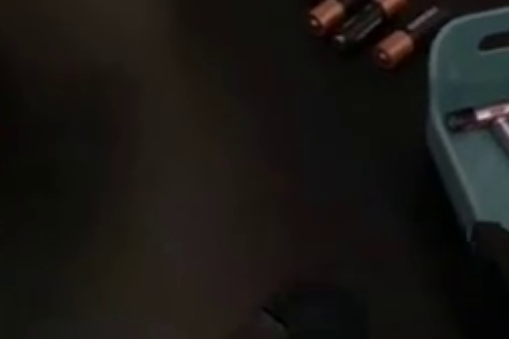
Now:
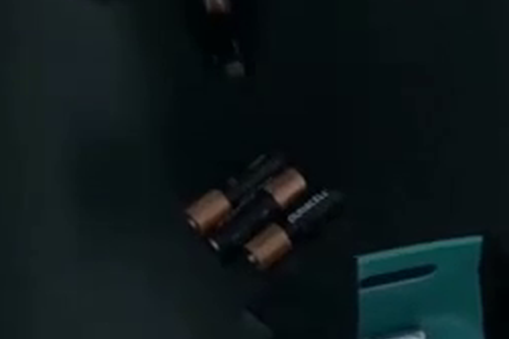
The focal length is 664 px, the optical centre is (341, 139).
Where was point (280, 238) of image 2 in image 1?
[405, 41]
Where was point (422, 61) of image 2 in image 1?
out of view
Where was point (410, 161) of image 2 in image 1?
out of view
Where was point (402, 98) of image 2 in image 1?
out of view
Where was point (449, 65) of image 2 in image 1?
out of view
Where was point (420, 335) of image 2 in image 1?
out of view
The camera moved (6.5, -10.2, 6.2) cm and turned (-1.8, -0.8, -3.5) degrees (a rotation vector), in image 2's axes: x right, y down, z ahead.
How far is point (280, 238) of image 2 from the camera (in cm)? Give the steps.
Same point in image 1: (405, 41)
Lens distortion: small
Corrected for the turn = (405, 41) rotated by (1.8, 0.8, 3.5) degrees = (421, 24)
Parallax in y = 24 - 238 = -214 px
Pixels from centre = 24 - 139 = -115 px
Depth = (focal length × move down - pixels from centre × move ahead) / parallax = (664 × (-10.2) - (-115) × 6.2) / (-214) = (-6772.8 - (-713)) / (-214) = -6059.8 / (-214) = 28.3 cm
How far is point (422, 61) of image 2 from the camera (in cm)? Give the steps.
Same point in image 1: out of view, so can't triangulate
Depth by eye ≈ 35.0 cm
